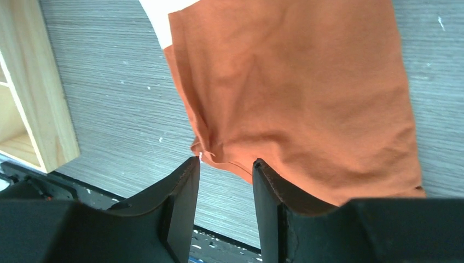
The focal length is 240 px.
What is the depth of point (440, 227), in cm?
3.2
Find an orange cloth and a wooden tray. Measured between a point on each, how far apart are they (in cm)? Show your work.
Orange cloth: at (290, 78), depth ≈ 17.4 cm
Wooden tray: at (38, 136), depth ≈ 27.6 cm
Difference across the image ≈ 27.4 cm
Depth difference = 27.6 - 17.4 = 10.2 cm
Distance = √(difference across the image² + depth difference²) = √(27.4² + 10.2²) = 29.2 cm
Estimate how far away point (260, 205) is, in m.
0.108
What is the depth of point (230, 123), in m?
0.202
